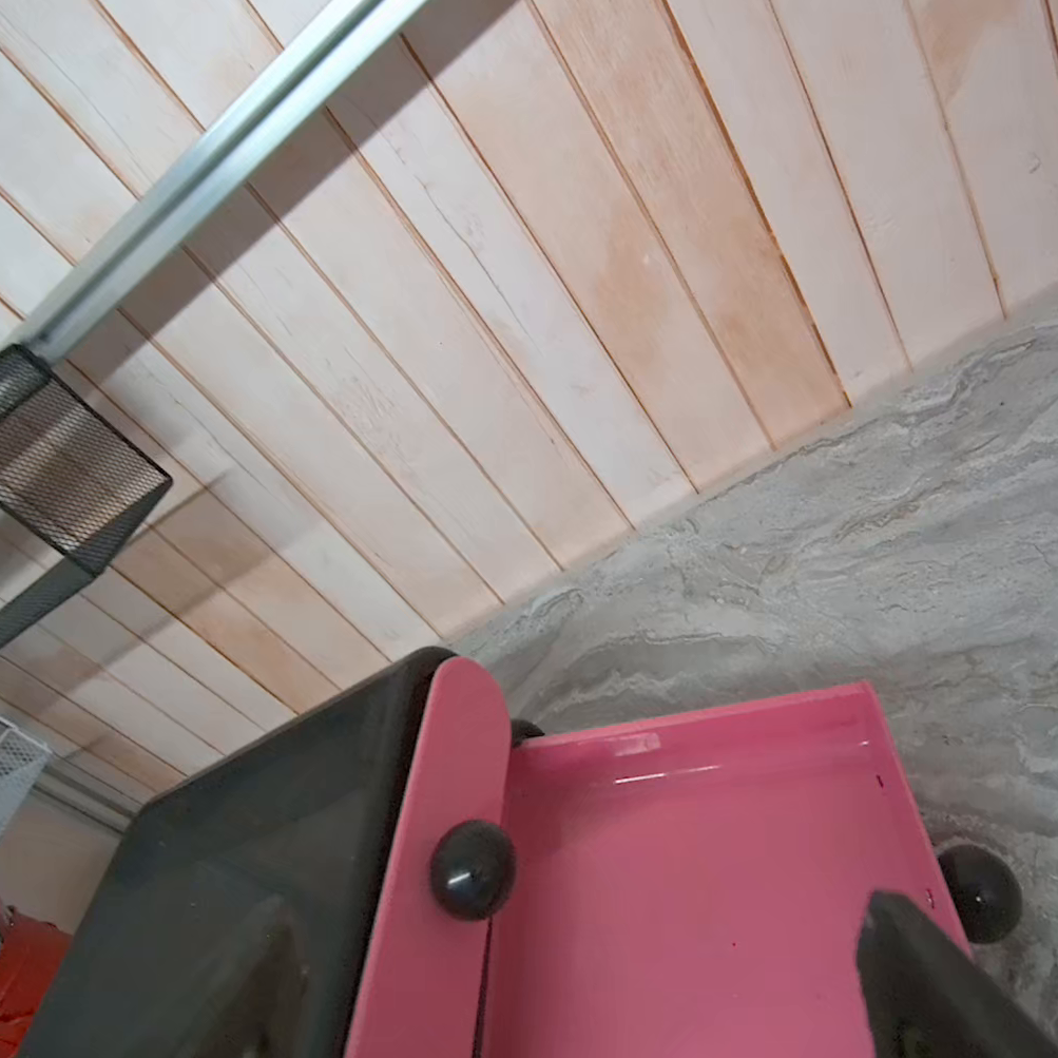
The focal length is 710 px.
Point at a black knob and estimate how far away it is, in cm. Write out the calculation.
Pixel: (472, 853)
Endpoints: (430, 870), (515, 870)
Size in pixels = 515 - 430 = 85 px
Physical size: about 2.9 cm
Depth = focal length * physical size / size in pixels = 710 * 2.9 / 85 = 24.2 cm
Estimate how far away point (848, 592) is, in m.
0.43
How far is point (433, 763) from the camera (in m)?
0.28
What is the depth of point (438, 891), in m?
0.24
